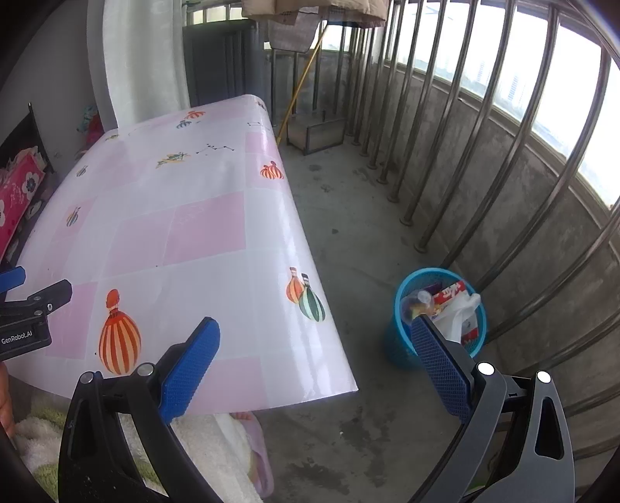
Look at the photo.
The distance from the camera to the spot at (491, 258) comes out to 61.5cm.
The estimated depth of the spot at (369, 159) from the camera is 119.6cm.
The range from the camera to the spot at (338, 139) is 132.5cm.
The distance between the lens and the spot at (136, 331) is 15.8cm.
